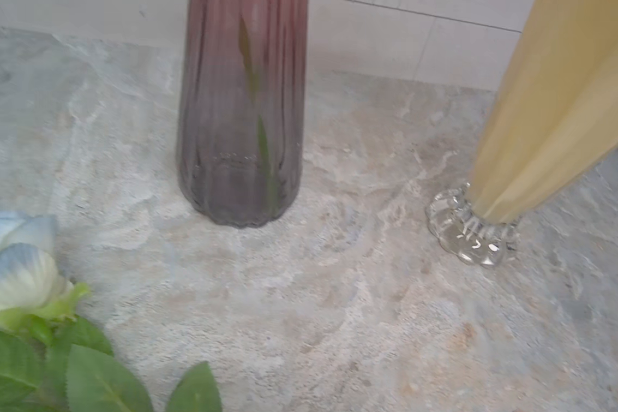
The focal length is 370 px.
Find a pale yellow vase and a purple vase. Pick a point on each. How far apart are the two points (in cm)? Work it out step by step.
Pale yellow vase: pixel (601, 59), depth ~ 19.5 cm
Purple vase: pixel (241, 114), depth ~ 24.0 cm
Offset across the image ~ 20.2 cm
Depth offset = 24.0 - 19.5 = 4.5 cm
Distance = sqrt(offset across the image**2 + depth offset**2) = sqrt(20.2**2 + 4.5**2) = 20.7 cm
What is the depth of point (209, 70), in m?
0.228
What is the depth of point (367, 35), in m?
0.487
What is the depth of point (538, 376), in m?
0.268
